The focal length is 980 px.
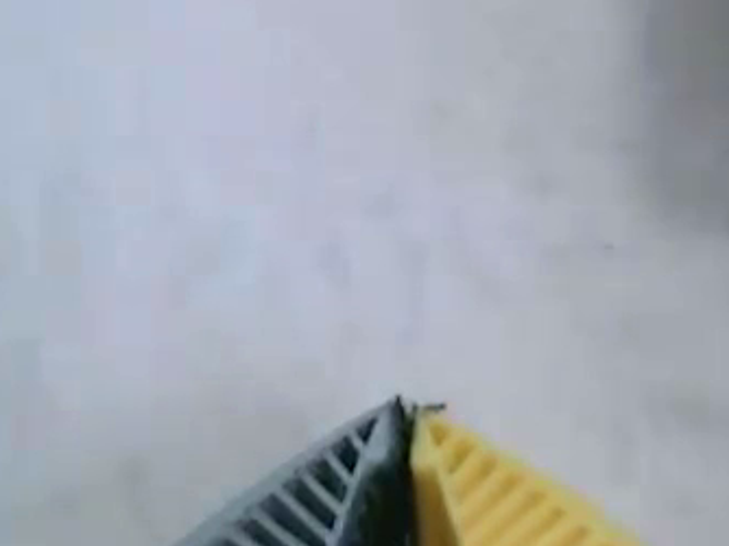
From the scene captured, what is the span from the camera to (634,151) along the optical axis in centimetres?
19.5

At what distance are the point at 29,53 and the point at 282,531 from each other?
161 millimetres

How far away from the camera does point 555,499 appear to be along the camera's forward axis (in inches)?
4.39

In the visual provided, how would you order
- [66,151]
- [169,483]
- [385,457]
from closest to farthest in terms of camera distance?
1. [385,457]
2. [169,483]
3. [66,151]

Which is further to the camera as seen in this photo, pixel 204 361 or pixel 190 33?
pixel 190 33

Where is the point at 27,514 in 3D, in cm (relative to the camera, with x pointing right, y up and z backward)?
(-6.0, -4.3, -18.7)

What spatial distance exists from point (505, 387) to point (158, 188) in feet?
0.28

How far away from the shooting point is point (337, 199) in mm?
203

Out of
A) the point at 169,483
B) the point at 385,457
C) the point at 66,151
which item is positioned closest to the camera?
the point at 385,457

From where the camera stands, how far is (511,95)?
0.21 meters

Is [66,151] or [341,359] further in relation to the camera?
[66,151]

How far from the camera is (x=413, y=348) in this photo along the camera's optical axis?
0.19 m

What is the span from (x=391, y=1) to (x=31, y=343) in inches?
4.13

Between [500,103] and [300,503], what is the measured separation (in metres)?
0.12

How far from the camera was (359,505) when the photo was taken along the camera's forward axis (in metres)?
0.11

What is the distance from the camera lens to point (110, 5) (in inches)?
9.23

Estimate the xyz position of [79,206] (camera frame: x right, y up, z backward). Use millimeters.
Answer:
(-59, 14, -213)

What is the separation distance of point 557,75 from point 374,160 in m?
0.04

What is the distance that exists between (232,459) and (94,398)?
3.0 cm

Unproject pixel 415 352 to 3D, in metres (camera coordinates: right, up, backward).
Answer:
(0.010, -0.015, -0.186)

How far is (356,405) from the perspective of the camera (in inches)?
7.25

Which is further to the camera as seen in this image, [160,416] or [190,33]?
[190,33]

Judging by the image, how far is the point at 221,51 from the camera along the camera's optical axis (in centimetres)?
22.4
